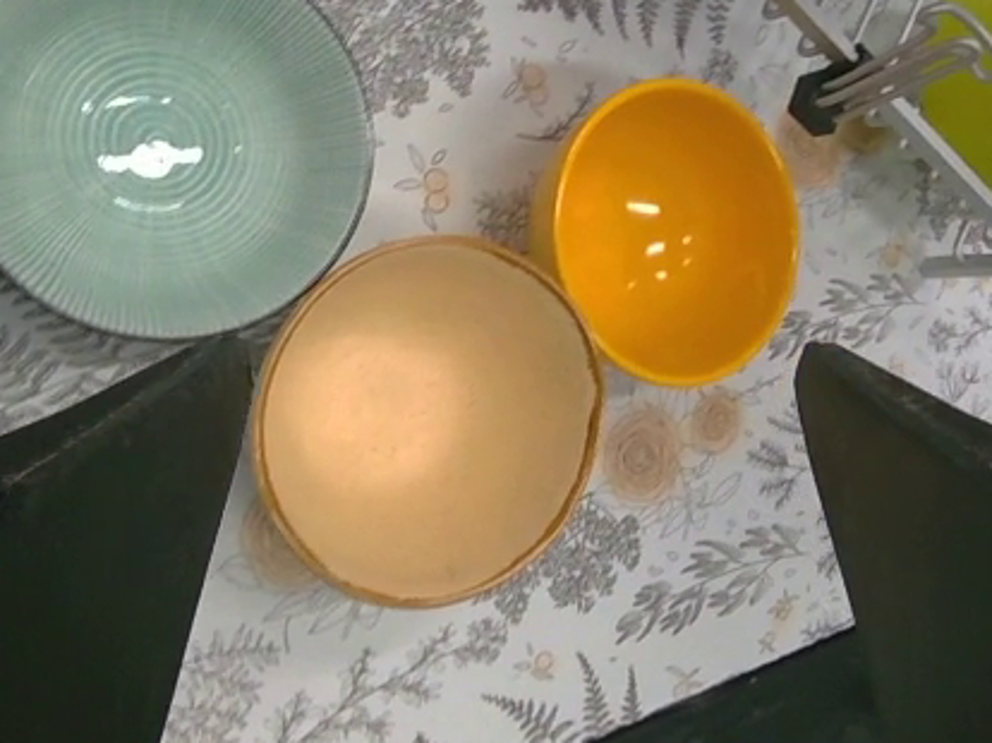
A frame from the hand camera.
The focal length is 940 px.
To tow the mint bowl located at (154, 130) toward the nearer side edge of the picture, do you pull it left?
Options: yes | no
=> yes
From the middle of the image, which direction, right or left, should a sideways sweep go so that it reaches the border having never met the mint bowl located at (154, 130)?
Options: left | right
=> right
